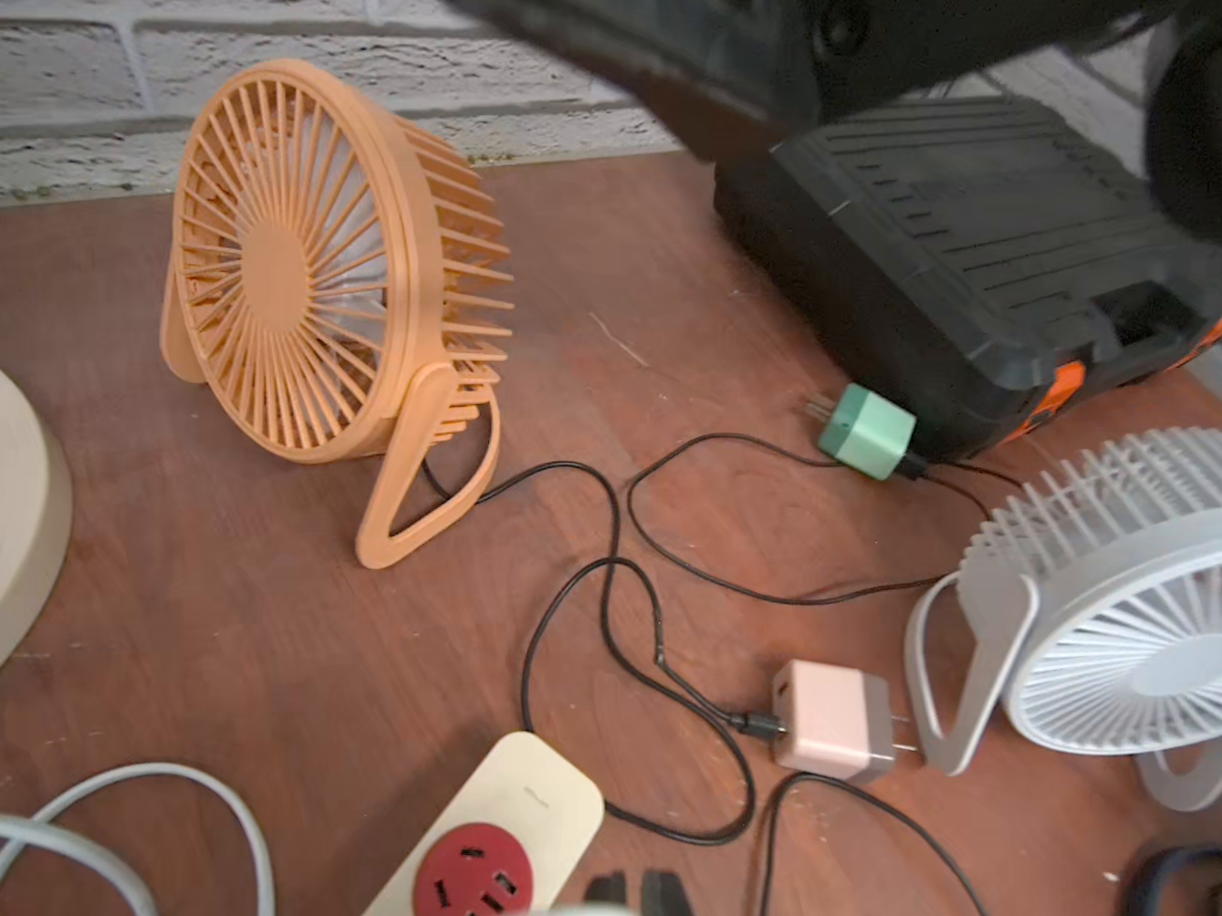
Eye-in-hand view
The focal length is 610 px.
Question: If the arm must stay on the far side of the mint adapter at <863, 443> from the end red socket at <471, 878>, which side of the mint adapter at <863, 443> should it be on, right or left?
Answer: Right.

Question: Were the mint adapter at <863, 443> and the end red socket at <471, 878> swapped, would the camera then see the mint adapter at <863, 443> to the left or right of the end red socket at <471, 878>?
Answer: Left.

